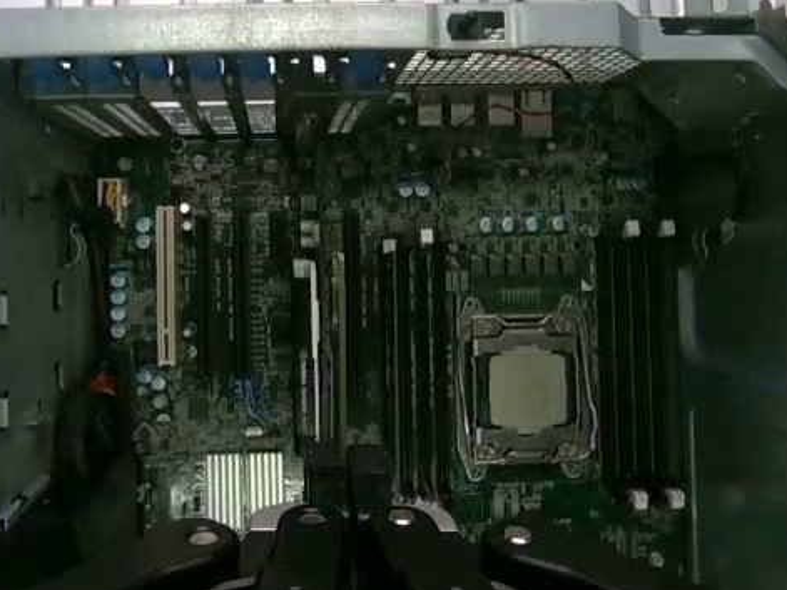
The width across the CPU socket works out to seven centimetres.
